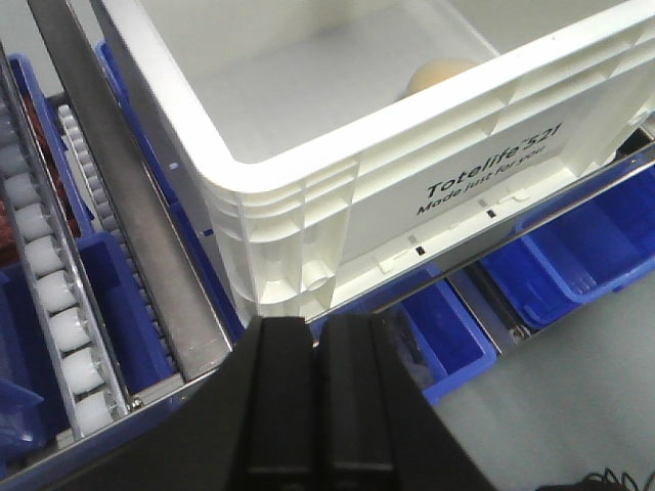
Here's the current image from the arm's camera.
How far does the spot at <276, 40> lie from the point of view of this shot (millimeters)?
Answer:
521
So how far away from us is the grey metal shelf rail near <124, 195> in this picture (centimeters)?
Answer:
40.7
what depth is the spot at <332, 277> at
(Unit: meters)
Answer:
0.323
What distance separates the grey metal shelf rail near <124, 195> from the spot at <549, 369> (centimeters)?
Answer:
102.0
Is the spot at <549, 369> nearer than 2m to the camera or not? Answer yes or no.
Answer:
Yes.
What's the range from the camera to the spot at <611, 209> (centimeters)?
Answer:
99.0
